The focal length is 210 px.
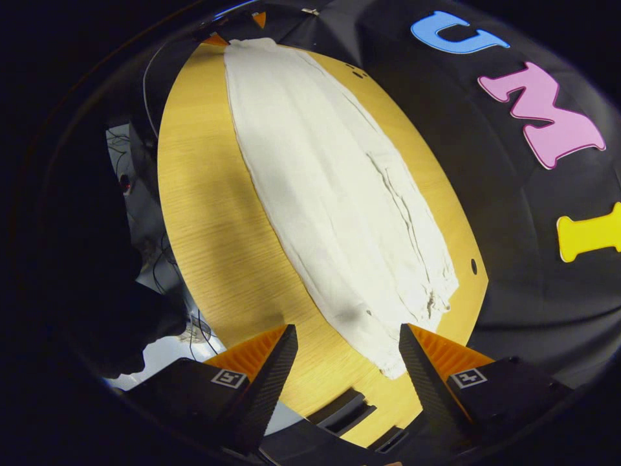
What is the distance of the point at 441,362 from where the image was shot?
71 millimetres

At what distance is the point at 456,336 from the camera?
31.6 cm

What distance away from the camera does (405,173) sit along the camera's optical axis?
389 mm

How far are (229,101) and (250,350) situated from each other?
325 millimetres

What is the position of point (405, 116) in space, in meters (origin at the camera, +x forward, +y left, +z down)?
(0.587, -0.321, -0.488)

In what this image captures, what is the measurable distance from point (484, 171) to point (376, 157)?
421mm

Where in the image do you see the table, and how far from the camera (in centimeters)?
[205, 213], 17.7 centimeters

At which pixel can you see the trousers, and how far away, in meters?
[334, 194], 0.266 meters

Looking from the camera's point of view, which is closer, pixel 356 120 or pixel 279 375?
pixel 279 375

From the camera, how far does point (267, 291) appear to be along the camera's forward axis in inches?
7.28

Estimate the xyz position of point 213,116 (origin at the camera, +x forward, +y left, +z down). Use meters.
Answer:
(0.208, 0.134, -0.168)

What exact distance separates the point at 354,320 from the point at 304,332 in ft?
0.204

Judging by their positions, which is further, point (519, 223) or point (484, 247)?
point (484, 247)

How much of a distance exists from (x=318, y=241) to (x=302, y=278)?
0.051 metres

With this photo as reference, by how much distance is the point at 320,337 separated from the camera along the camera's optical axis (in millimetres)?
192

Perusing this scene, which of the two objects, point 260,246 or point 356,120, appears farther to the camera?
point 356,120

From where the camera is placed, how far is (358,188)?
0.294 m

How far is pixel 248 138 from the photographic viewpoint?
0.742 feet

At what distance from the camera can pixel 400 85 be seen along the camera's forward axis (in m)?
0.492
